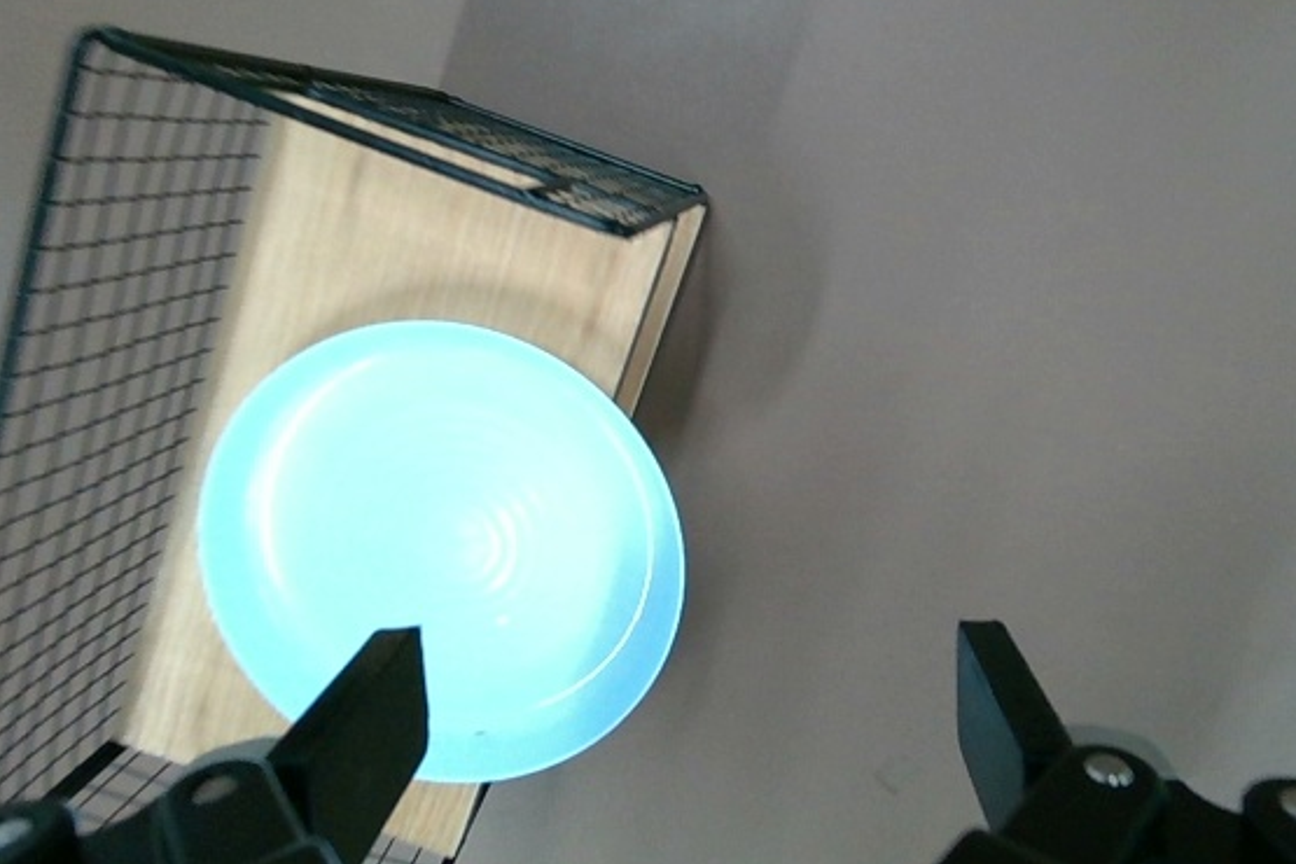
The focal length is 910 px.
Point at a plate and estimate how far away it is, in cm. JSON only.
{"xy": [430, 475], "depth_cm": 34.9}
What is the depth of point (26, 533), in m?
0.54
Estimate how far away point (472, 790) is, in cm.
38.3
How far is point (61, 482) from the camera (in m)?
0.54
